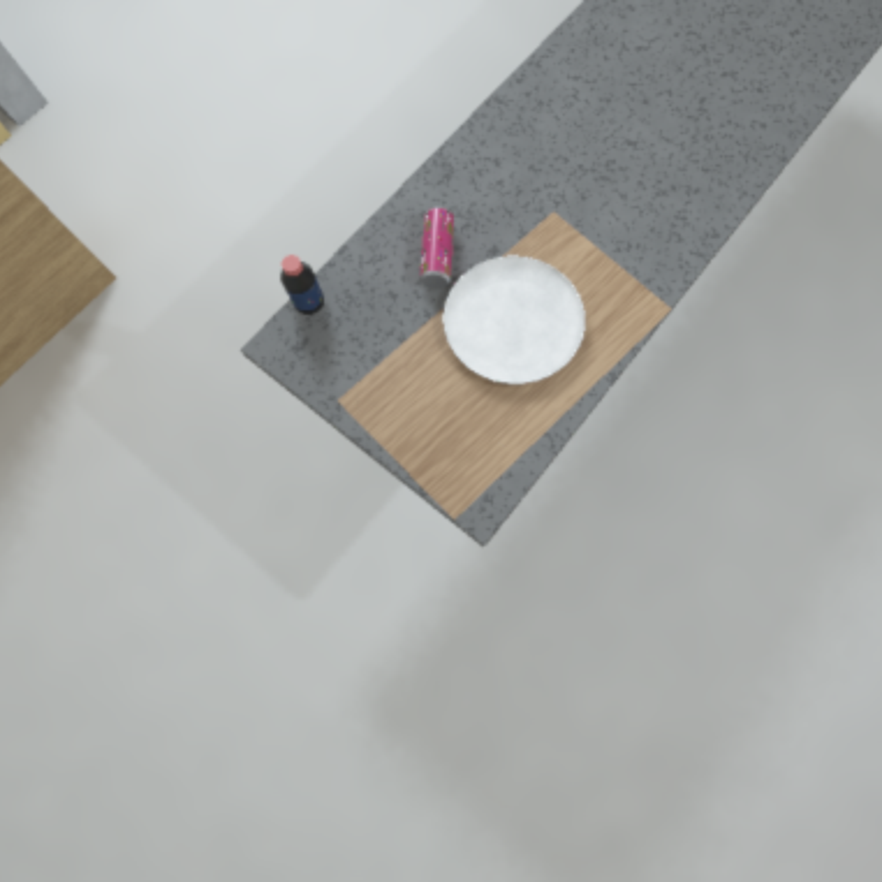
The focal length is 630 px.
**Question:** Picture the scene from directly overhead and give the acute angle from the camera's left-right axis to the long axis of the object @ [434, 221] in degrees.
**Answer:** 86

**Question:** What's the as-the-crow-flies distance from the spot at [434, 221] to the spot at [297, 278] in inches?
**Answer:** 10.2

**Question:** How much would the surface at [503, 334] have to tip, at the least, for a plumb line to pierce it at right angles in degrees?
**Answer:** 0

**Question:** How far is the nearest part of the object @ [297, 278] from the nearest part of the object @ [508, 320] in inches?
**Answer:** 8.4

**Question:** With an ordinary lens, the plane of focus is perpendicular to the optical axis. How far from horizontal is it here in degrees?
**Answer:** 17

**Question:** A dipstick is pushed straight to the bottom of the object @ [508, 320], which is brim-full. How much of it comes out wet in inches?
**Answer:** 0.9

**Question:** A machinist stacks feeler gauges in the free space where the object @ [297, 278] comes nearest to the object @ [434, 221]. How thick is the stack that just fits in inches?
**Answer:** 6.7

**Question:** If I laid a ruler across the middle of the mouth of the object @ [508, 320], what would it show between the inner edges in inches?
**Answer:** 9.3

